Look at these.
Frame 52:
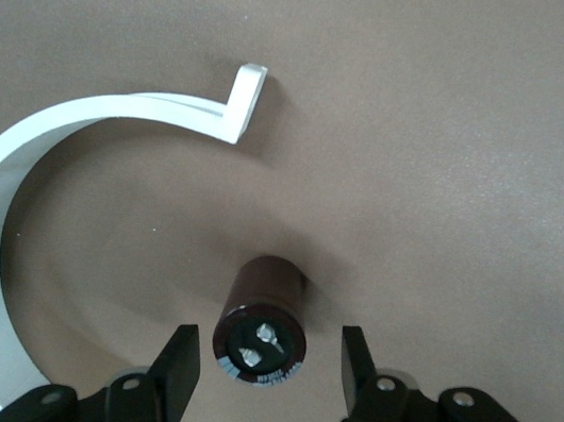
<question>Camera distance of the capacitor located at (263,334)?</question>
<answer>123 mm</answer>
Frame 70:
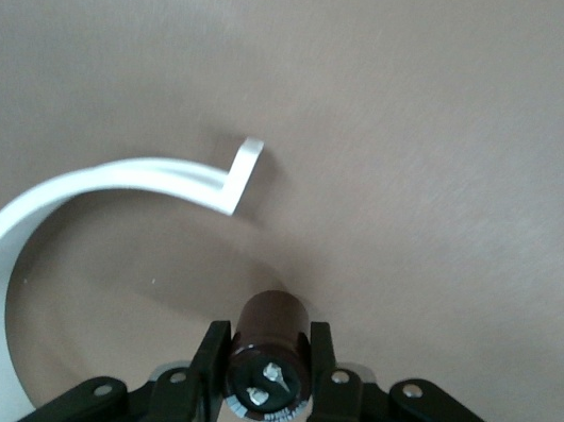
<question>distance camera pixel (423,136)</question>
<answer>162 mm</answer>
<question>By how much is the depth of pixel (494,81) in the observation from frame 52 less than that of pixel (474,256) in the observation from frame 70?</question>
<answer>25 mm</answer>
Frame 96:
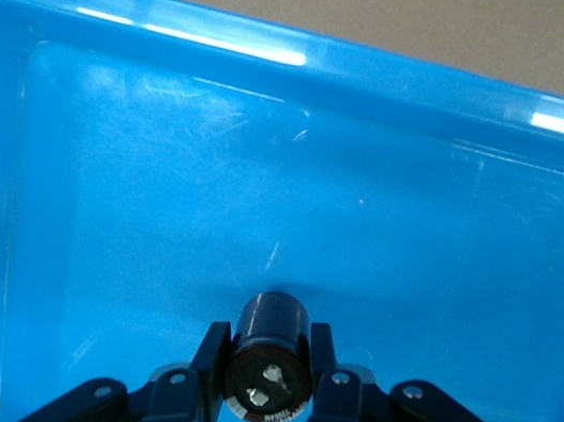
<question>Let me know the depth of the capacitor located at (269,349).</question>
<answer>136 mm</answer>
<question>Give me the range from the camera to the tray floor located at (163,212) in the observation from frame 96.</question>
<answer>184 mm</answer>
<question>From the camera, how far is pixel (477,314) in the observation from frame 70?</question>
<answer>175 mm</answer>
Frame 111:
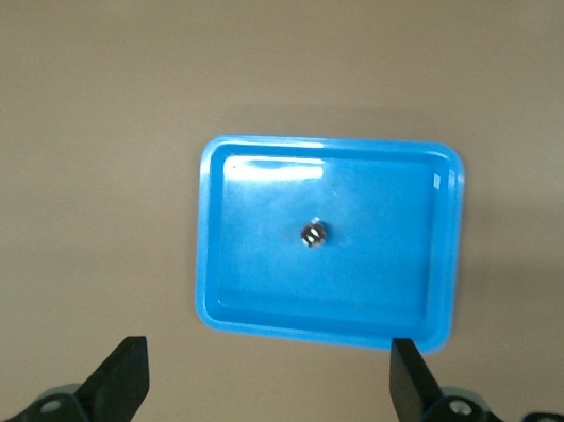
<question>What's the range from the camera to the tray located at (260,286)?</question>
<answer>576 mm</answer>
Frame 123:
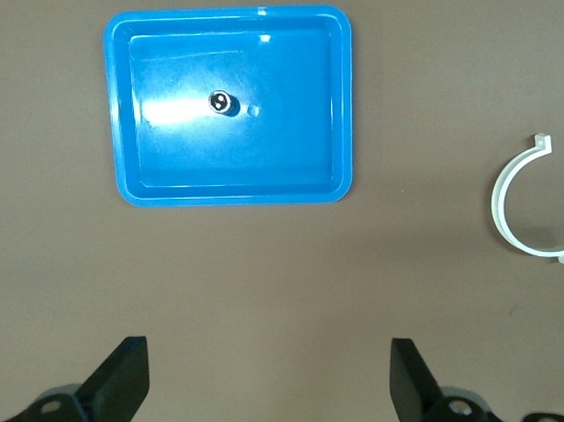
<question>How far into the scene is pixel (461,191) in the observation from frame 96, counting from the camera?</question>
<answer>169 mm</answer>
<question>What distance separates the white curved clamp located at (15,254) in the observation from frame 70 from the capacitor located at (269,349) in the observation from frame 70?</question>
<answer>120 mm</answer>
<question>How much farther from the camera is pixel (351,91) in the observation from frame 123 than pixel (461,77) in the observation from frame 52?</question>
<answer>412 mm</answer>
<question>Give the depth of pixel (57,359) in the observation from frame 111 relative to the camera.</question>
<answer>642 mm</answer>
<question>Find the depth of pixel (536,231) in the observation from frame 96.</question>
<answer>169 mm</answer>
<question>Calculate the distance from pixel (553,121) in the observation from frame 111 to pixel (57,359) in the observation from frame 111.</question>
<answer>773 mm</answer>
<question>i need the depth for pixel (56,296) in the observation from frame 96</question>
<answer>201 mm</answer>
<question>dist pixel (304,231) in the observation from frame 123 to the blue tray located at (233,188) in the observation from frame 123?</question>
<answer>123 mm</answer>
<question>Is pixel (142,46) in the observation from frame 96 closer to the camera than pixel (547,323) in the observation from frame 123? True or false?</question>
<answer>true</answer>
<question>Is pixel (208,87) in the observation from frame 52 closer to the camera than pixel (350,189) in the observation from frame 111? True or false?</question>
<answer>true</answer>
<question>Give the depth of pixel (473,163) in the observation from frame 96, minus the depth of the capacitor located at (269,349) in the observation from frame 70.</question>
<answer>39 mm</answer>
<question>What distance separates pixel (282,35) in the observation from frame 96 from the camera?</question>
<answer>135 mm</answer>
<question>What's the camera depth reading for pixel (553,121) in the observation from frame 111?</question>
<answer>493 mm</answer>
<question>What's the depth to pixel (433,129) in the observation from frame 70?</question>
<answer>162 mm</answer>
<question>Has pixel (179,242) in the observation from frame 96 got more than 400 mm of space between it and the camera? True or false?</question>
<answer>false</answer>
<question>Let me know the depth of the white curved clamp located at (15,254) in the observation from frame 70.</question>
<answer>174 mm</answer>
